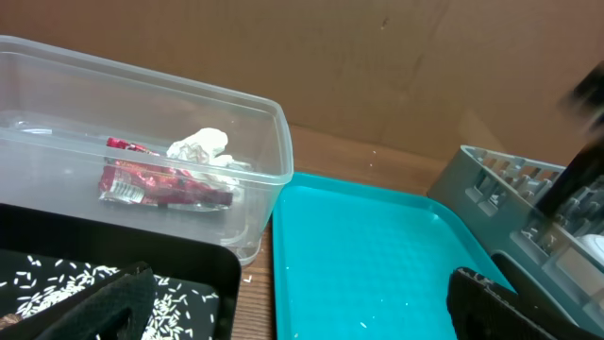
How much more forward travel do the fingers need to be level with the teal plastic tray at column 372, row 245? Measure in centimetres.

23.4 centimetres

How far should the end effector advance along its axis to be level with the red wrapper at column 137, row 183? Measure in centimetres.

13.5 centimetres

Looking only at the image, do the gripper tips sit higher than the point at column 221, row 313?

Yes

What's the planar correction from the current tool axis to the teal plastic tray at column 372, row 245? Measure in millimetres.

Right 87 millimetres; down 180 millimetres

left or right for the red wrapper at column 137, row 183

Left

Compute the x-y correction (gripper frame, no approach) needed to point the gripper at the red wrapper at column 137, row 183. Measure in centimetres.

Left 12.7 centimetres; down 4.0 centimetres

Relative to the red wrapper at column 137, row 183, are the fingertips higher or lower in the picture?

Lower

